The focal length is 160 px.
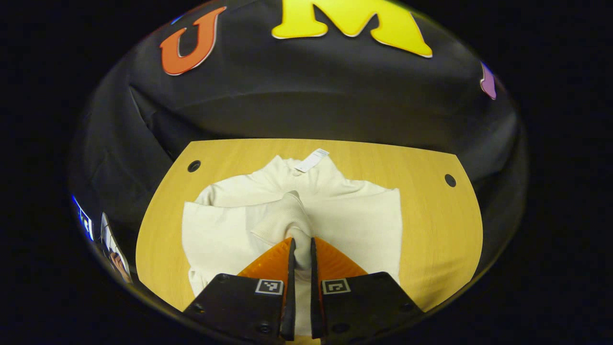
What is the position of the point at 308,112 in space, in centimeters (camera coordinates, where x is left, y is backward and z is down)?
(-0.8, -35.9, -18.6)

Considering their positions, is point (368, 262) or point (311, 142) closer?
point (368, 262)

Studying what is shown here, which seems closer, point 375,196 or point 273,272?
point 273,272

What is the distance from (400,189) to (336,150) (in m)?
0.222

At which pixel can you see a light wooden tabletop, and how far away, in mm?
(431,215), 283 mm

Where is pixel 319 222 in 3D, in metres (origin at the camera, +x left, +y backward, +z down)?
(-0.028, -0.285, 0.100)

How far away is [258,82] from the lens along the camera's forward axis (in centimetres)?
29.6

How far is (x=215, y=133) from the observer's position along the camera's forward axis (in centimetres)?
47.2

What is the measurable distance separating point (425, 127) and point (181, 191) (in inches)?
30.76

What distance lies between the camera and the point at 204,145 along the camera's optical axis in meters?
0.512

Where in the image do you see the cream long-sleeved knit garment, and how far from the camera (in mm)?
(354,225), 279 mm

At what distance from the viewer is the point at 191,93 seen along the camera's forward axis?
316 mm

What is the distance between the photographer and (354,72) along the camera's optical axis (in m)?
0.240

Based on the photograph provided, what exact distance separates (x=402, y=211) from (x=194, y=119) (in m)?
0.723

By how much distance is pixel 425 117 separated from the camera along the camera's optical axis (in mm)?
294

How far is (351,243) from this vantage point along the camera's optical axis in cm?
25.4

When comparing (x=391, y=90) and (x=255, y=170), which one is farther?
(x=255, y=170)

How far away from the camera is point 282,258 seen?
0.100 meters

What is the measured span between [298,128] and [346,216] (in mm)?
291
